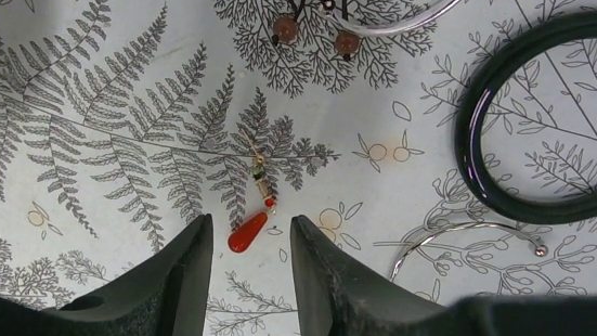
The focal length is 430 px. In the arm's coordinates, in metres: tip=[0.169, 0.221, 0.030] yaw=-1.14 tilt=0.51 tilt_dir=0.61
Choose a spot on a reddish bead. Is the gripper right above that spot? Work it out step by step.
Reddish bead: at (246, 232)
Going straight down, the gripper lands at: (259, 193)
Error right in the image ≈ -0.006 m
Error up in the image ≈ -0.017 m
Image right, in the arm's axes = (cos(yaw), sin(yaw)) = (cos(-1.14), sin(-1.14)) = (0.418, -0.909)
Image up, in the arm's axes = (-sin(yaw), cos(yaw)) = (0.909, 0.418)
Move = error right × image right + error up × image up = -0.006 × (0.418, -0.909) + (-0.017) × (0.909, 0.418) = (-0.018, -0.002) m
New position = tip + move = (0.169, 0.221) + (-0.018, -0.002) = (0.151, 0.219) m
Distance to move = √((-0.018)² + (-0.002)²) = 0.018 m
Lined up (within 0.02 m)? 0.018 < 0.02, so yes
